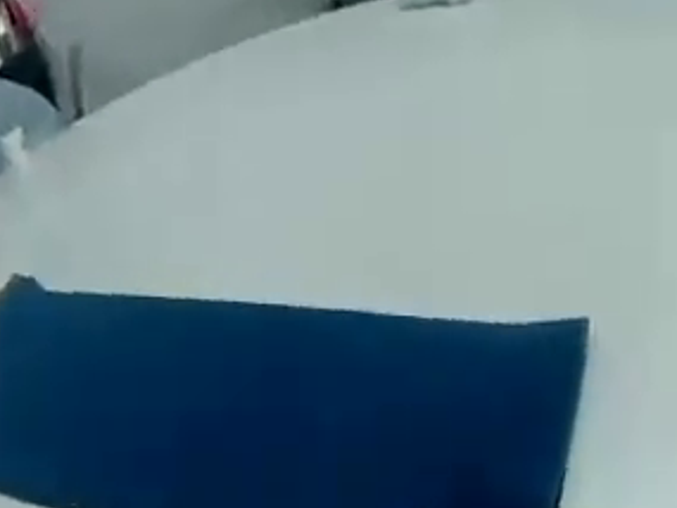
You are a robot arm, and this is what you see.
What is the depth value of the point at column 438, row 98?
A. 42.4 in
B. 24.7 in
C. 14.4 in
C

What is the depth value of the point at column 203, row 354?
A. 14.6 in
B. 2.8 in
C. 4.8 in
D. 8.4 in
D

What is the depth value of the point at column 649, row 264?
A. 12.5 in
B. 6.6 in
B

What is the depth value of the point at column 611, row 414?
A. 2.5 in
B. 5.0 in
B

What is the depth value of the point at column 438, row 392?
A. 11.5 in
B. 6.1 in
B

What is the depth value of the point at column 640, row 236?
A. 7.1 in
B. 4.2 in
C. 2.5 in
A

